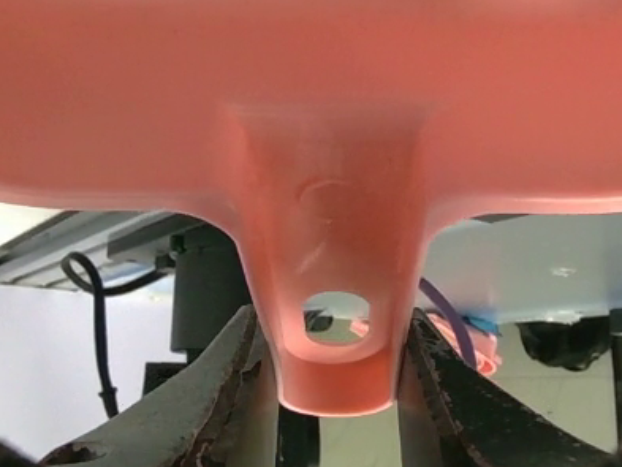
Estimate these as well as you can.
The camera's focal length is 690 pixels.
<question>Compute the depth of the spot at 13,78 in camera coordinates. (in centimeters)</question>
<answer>9.7 centimeters</answer>
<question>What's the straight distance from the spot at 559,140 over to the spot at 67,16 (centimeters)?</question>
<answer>7.3 centimeters</answer>
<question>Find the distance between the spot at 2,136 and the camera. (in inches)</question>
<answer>3.7 inches</answer>
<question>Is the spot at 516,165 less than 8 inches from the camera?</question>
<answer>Yes</answer>
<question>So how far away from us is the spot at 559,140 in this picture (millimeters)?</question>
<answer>95 millimeters</answer>
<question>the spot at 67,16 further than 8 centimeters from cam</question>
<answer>Yes</answer>
